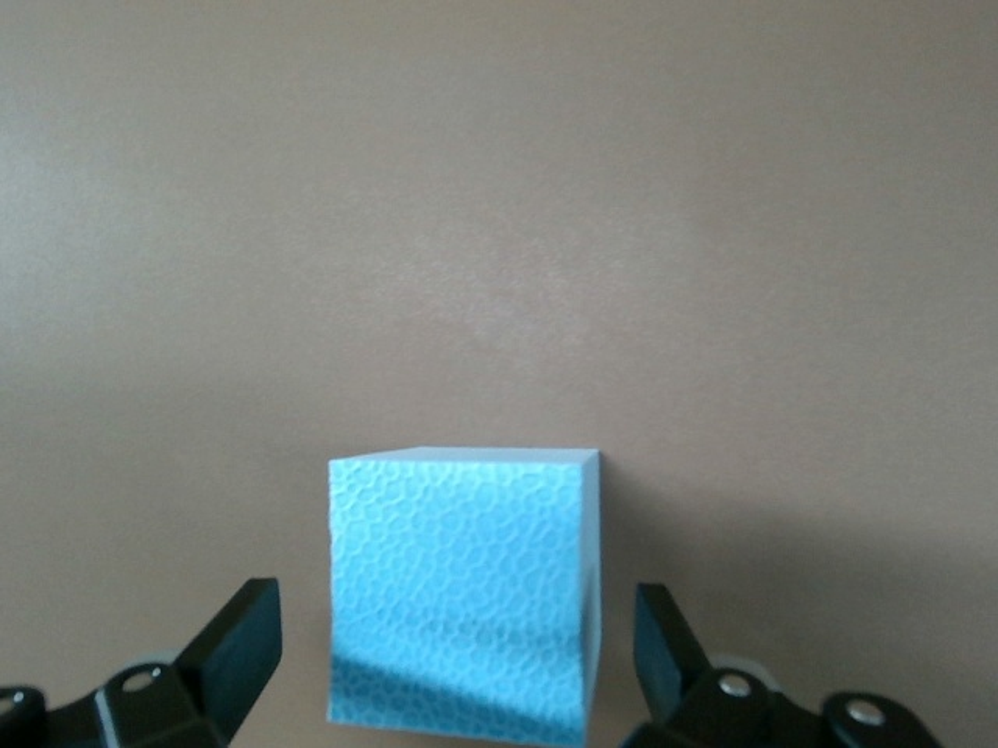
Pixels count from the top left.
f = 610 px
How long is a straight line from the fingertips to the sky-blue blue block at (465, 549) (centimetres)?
about 3.6 cm
